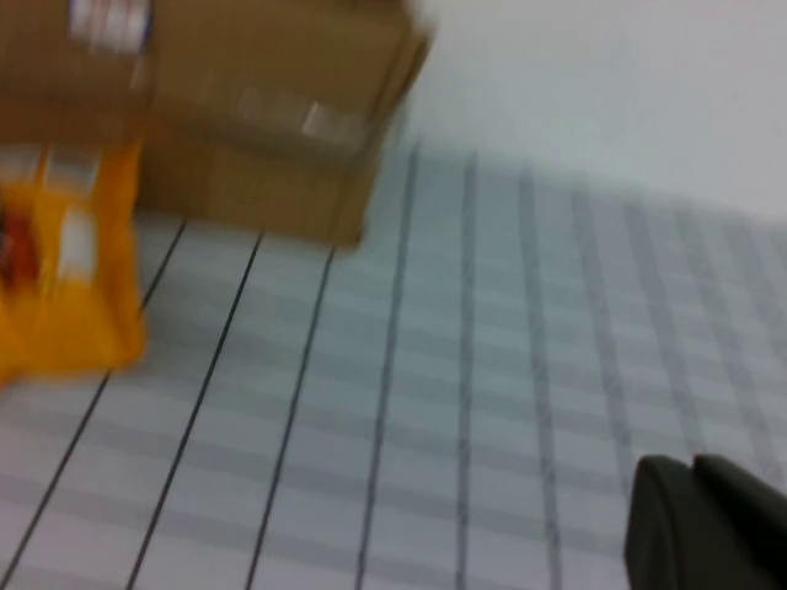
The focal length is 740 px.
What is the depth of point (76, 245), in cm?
32.4
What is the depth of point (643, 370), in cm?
48.2
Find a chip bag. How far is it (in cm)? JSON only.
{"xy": [62, 283], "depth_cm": 31.1}
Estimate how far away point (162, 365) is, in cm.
39.4
